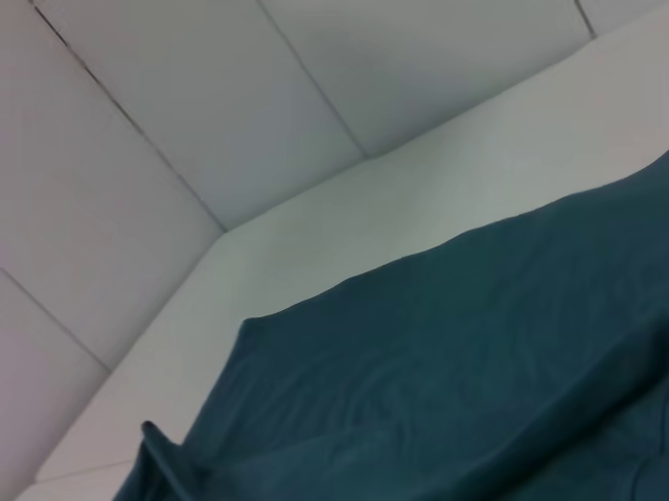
The distance from the camera to point (166, 355) is 93.1 centimeters.
The depth at point (24, 263) is 99.7 centimeters.
Along the optical axis, point (295, 181) is offset behind point (443, 40) by 24.2 centimeters.
Seen from the camera, point (367, 160) lies at a depth of 107.3 centimeters.
Point (443, 40) and point (295, 181) sit about 37.8 centimeters from each other.
The camera is separated from point (613, 306) by 43.0 centimeters.
From the lens, point (40, 129) is about 107.4 centimeters away.
